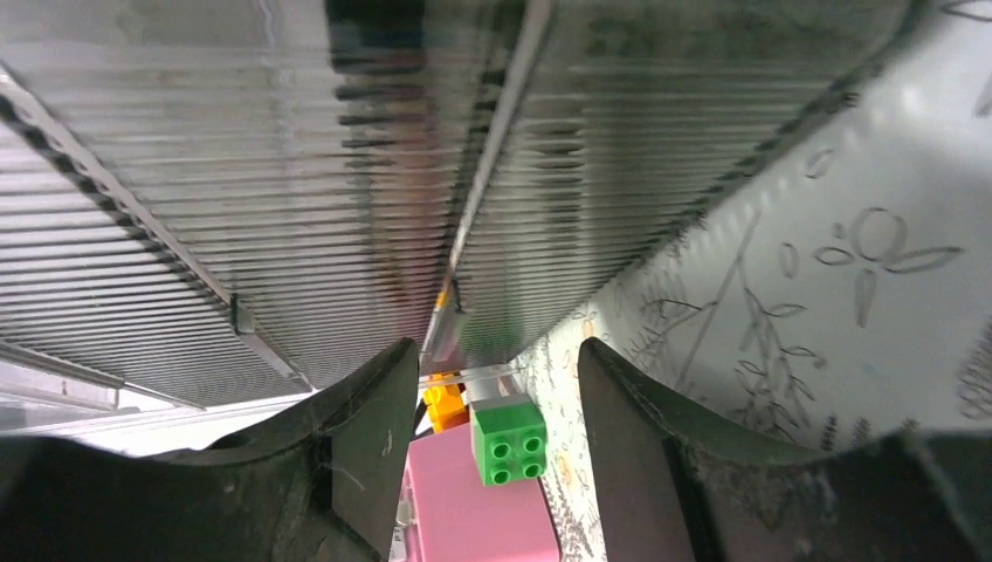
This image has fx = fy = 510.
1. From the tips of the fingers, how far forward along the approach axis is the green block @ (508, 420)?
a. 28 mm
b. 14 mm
a
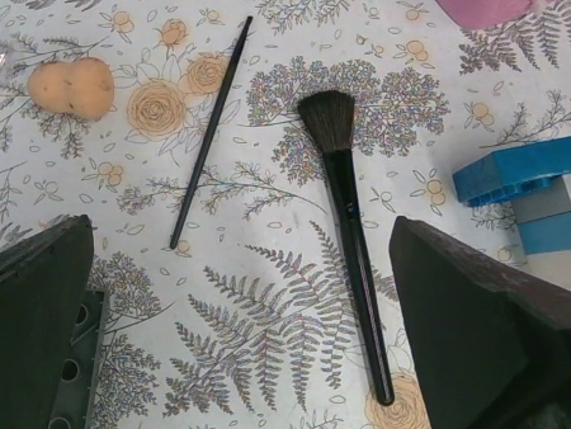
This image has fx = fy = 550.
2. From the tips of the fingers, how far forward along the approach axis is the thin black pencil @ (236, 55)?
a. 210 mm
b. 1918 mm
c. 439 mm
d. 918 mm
a
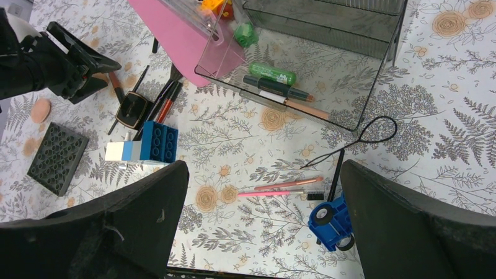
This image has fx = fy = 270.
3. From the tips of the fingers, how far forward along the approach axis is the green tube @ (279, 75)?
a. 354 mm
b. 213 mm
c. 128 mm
b
